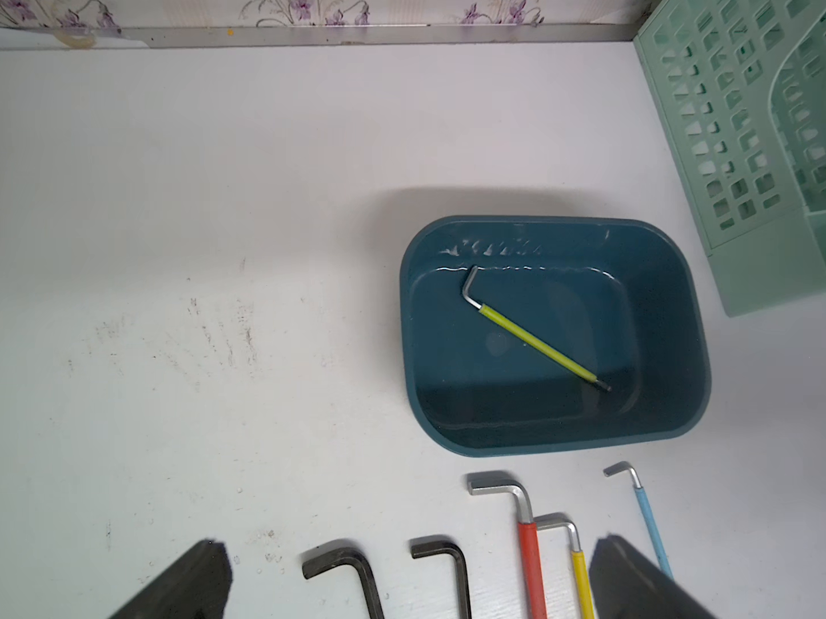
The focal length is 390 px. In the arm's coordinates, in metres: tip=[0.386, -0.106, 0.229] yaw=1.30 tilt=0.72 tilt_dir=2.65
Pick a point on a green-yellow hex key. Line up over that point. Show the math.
Green-yellow hex key: at (538, 343)
Going straight down, the gripper lands at: (362, 471)
Gap right in the picture ~ 0.152 m
Gap up in the picture ~ 0.099 m
Picture right, in the arm's axes = (cos(yaw), sin(yaw)) = (cos(1.30), sin(1.30)) = (0.267, 0.964)
Picture up, in the arm's axes = (-sin(yaw), cos(yaw)) = (-0.964, 0.267)
Move = gap right * picture right + gap up * picture up = 0.152 * (0.267, 0.964) + 0.099 * (-0.964, 0.267) = (-0.055, 0.173) m
Target = tip + move = (0.386, -0.106) + (-0.055, 0.173) = (0.331, 0.067) m
Distance to move = sqrt((-0.055)**2 + 0.173**2) = 0.182 m
Lined up before moving (within 0.02 m)? 0.182 >= 0.02, so no
